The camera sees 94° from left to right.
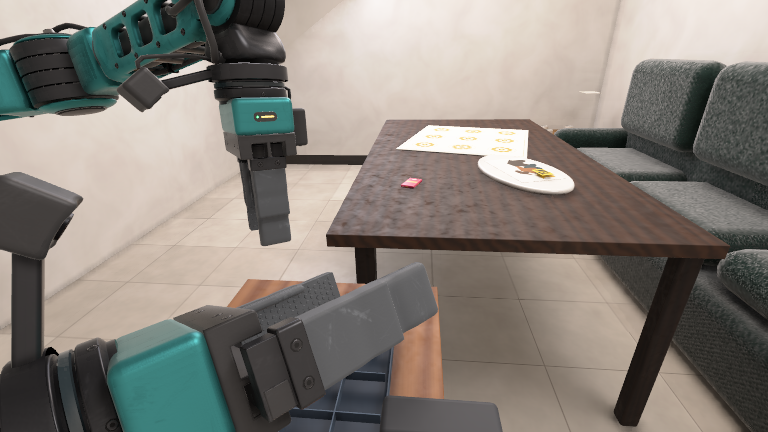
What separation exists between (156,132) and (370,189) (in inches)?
91.26

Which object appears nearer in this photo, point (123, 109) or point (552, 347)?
point (552, 347)

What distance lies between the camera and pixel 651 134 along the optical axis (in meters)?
2.399

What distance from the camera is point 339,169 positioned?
13.600ft

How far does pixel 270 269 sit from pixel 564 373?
5.453 feet

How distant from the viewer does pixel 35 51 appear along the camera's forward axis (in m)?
0.400

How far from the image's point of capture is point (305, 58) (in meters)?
3.864

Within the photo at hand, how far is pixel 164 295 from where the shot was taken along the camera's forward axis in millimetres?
2017

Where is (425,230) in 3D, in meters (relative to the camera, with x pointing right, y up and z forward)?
(0.118, -0.041, 1.028)

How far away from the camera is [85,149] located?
2.212 m

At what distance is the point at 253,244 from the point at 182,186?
1110mm

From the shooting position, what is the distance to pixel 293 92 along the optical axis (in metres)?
4.022

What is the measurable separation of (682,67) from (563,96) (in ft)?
5.500

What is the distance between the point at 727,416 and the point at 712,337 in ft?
0.884

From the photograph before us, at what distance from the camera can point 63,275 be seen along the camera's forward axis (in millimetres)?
2092

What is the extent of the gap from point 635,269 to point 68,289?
3132 mm

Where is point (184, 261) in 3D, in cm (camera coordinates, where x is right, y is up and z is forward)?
(-129.7, -29.6, 234.8)

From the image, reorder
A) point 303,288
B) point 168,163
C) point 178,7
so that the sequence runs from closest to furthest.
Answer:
point 303,288 < point 178,7 < point 168,163

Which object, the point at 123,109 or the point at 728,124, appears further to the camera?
the point at 123,109

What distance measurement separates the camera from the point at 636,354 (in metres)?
1.183

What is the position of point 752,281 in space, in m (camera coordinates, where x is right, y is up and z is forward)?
(1.318, -0.234, 1.292)

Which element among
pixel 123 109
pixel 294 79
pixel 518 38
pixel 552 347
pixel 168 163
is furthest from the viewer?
pixel 294 79

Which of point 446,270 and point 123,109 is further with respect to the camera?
point 123,109
